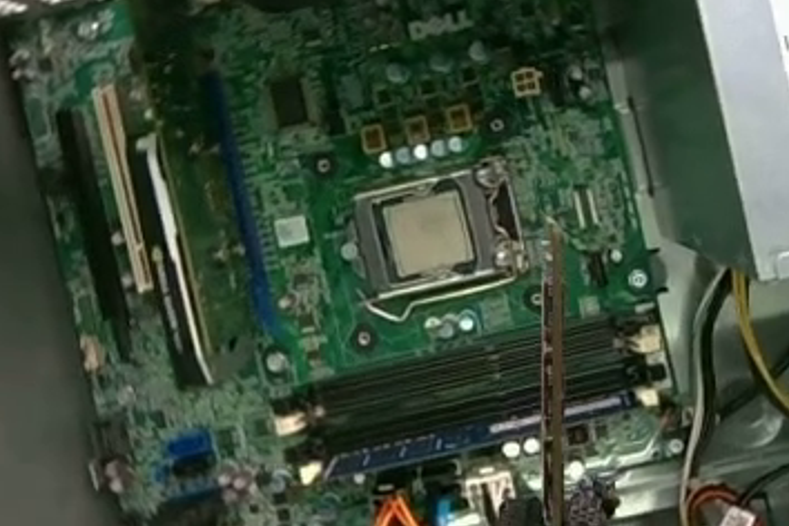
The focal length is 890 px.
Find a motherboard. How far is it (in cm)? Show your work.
Position in the image: (304, 201)
Opposite edges: (64, 274), (625, 158)
Size in pixels = sqrt((625 - 64)^2 + (274 - 158)^2) = 573 px
True size ≈ 24.2 cm
Depth = focal length * true size / size in pixels = 890 * 24.2 / 573 = 37.6 cm
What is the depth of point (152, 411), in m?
0.374
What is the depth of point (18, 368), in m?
0.332
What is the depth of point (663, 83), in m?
0.301
